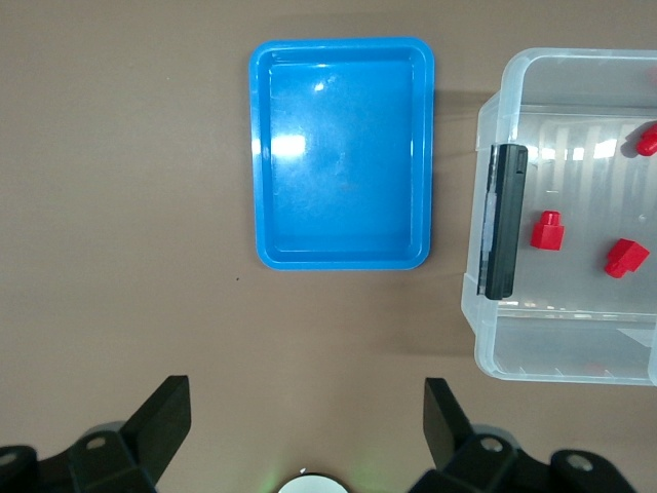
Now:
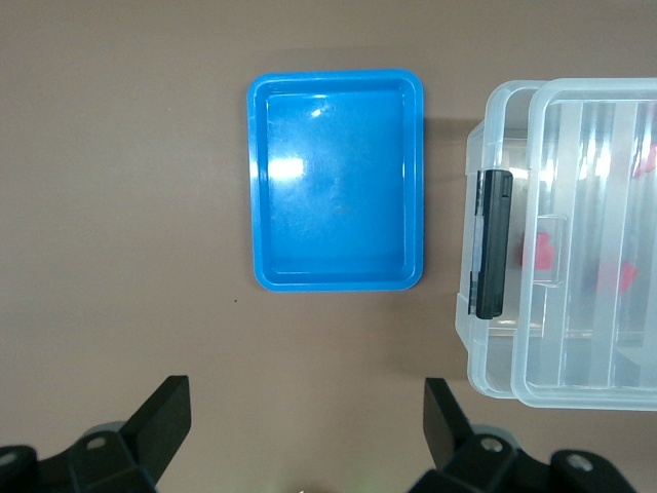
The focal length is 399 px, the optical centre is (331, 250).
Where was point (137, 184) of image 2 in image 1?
[135, 158]
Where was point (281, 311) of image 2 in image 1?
[284, 290]
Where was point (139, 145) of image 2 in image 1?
[136, 117]
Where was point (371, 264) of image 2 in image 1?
[376, 243]
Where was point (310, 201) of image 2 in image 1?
[314, 177]
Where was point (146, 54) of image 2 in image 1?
[142, 20]
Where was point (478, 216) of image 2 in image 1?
[491, 193]
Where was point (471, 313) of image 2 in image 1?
[480, 294]
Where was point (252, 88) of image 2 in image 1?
[254, 57]
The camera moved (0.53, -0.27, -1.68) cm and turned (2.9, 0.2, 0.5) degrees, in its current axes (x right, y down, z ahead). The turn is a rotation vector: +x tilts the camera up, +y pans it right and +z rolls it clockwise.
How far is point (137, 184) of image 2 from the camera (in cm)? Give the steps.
In image 1: (135, 158)
Lens distortion: small
With the camera's turn undone = (135, 158) rotated by (-2.9, -0.2, -0.5) degrees = (135, 181)
Disparity in y = 181 − 184 = -3 px, too small to triangulate
Estimated depth ≈ 63.9 cm
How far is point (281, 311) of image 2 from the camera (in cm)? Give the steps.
In image 1: (284, 290)
Lens distortion: small
With the camera's turn undone = (284, 290) rotated by (-2.9, -0.2, -0.5) degrees = (283, 311)
Disparity in x = 283 − 281 = 2 px, too small to triangulate
Estimated depth ≈ 66.1 cm
